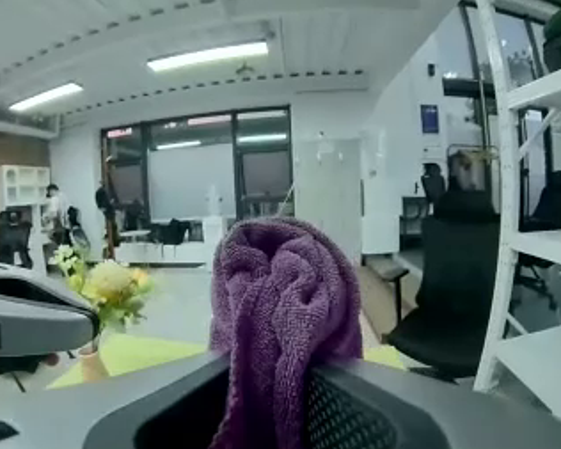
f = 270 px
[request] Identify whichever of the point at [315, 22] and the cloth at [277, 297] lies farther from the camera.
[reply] the point at [315, 22]
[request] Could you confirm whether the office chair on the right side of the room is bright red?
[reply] The office chair on the right is black, not bright red.
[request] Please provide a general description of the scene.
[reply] A gripper in the foreground holds a purple cloth above a yellow-green surface, with a vase of flowers to the left. Behind it is a bright indoor room with white walls, large dark-framed windows and ceiling lights. A black office chair and white shelving stand on the right, and a person is visible in the background on the far left.
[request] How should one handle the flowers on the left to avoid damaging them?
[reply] One should grasp the vase gently and keep it upright, avoiding contact with the delicate petals.
